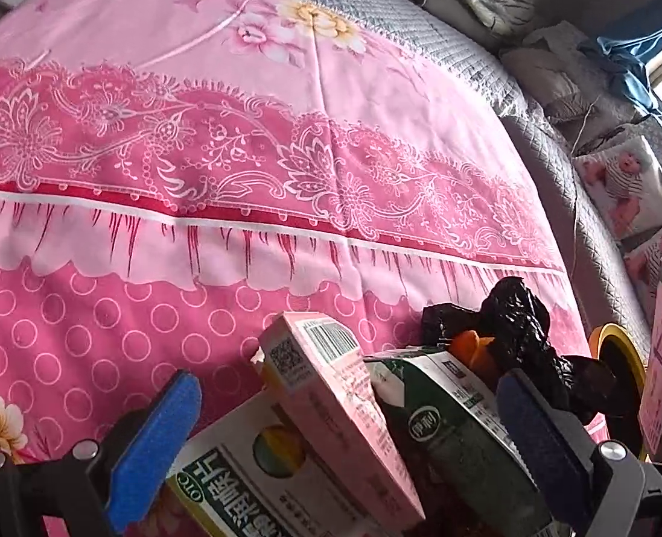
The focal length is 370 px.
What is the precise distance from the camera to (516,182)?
1.397 feet

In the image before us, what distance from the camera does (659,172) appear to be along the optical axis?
1.018 meters

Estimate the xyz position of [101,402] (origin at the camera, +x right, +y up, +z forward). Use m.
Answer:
(-0.103, -0.060, 0.136)

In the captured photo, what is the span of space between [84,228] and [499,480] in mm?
242

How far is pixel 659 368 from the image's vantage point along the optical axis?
0.190m

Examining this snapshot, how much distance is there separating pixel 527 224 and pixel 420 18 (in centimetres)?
127.7

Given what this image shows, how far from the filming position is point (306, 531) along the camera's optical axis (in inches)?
4.96

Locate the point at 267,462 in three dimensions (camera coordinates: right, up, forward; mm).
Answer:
(-27, -80, 136)

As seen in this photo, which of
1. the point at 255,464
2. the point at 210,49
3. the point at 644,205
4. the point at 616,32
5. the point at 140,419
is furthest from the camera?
the point at 616,32

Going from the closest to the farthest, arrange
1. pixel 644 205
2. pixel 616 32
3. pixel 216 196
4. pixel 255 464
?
pixel 255 464
pixel 216 196
pixel 644 205
pixel 616 32

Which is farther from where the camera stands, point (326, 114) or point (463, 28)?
point (463, 28)

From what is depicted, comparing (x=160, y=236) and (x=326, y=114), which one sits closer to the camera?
(x=160, y=236)

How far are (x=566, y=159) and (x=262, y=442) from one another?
1532 mm

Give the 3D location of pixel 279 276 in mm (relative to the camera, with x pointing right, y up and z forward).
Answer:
(-30, -4, 213)

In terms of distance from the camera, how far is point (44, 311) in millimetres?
139

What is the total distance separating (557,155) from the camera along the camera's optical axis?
113.6 cm

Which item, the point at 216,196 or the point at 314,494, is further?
the point at 216,196

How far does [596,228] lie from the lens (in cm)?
97.7

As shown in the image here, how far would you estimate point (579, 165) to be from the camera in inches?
47.27

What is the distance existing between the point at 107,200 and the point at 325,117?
0.200 m

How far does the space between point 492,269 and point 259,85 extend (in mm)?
268

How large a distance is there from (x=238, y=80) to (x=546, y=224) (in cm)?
40.0

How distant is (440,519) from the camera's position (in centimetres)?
15.2
